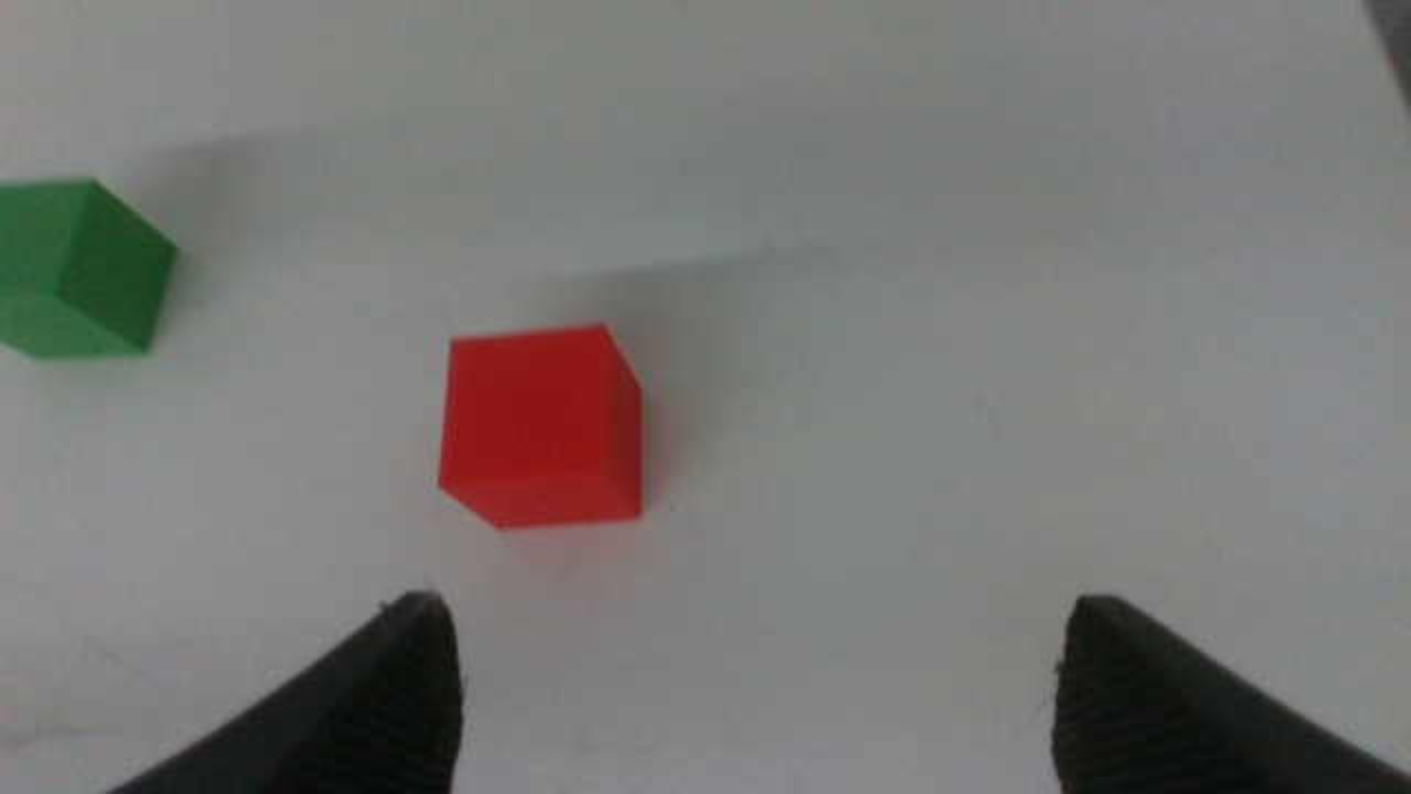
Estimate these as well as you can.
Input: Can you estimate how wide the red cube at pixel (541, 424) actually is (cm)? Answer in a sentence.
Output: That'd be about 6.6 cm.
Input: Of the two, the green cube at pixel (80, 270) and the red cube at pixel (541, 424), which one is farther back? Answer in a sentence.
Output: The more distant is the green cube.
